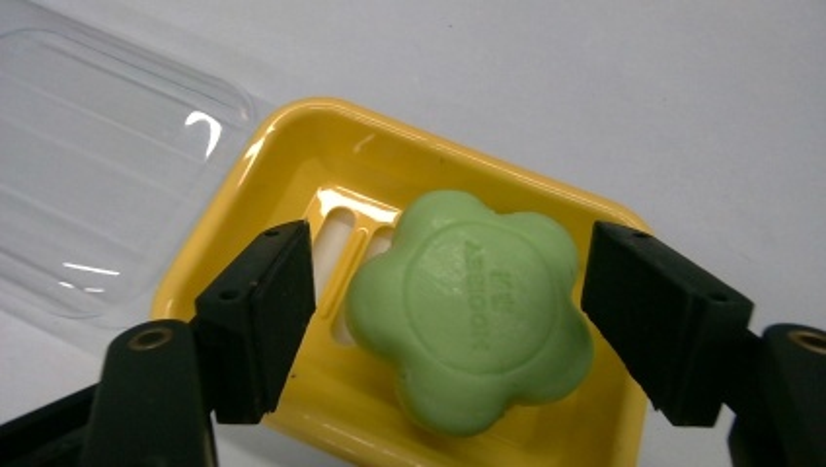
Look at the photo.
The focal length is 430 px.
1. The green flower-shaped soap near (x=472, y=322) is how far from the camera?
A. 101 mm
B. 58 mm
A. 101 mm
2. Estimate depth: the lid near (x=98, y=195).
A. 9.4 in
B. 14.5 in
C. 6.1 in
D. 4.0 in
C. 6.1 in
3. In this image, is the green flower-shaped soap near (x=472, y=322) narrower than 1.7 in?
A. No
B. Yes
A. No
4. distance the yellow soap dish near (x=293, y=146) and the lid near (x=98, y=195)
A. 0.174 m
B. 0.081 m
B. 0.081 m
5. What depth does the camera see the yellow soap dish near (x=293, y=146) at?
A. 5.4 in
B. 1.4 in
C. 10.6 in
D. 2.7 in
A. 5.4 in
